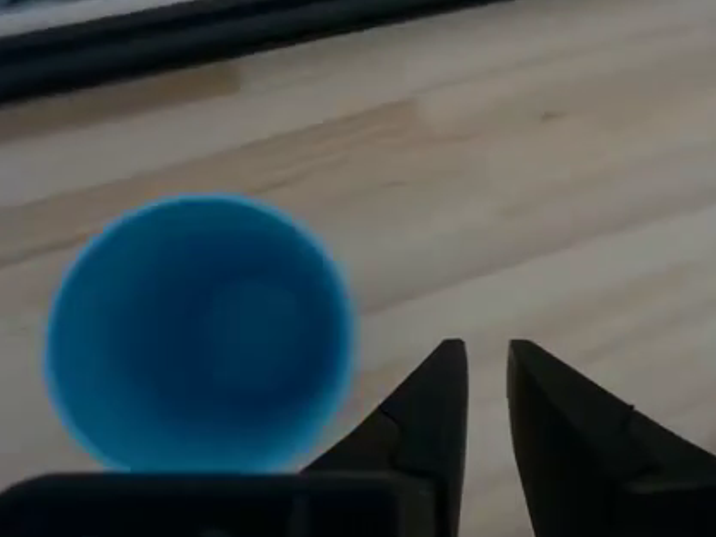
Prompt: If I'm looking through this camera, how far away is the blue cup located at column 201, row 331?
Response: 245 millimeters

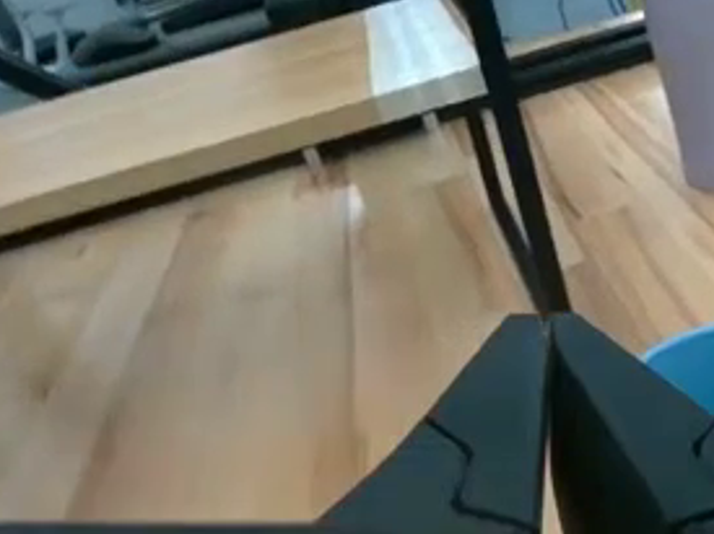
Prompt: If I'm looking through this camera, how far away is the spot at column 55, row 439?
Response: 478 millimeters

